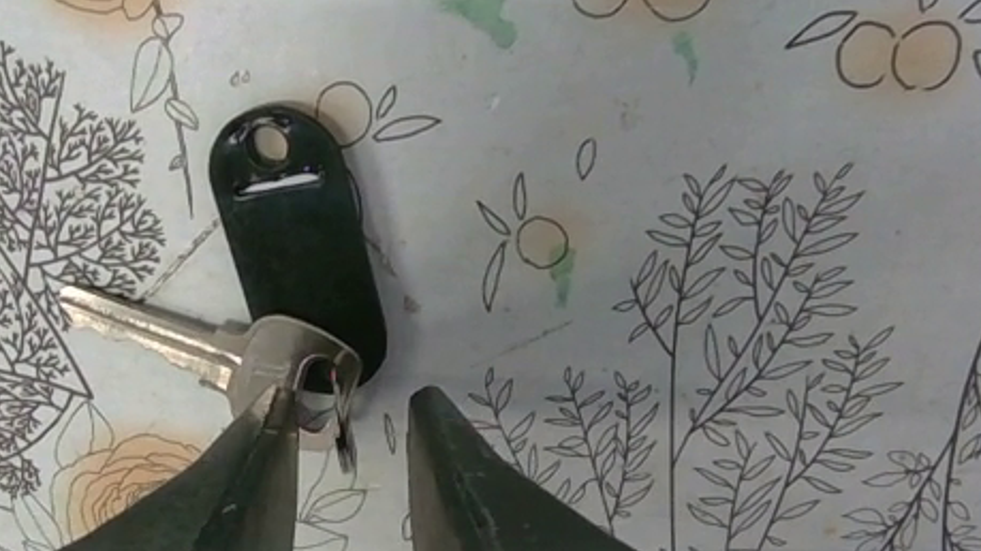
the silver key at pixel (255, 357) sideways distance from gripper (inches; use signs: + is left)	0.6
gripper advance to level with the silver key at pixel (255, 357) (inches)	0.3
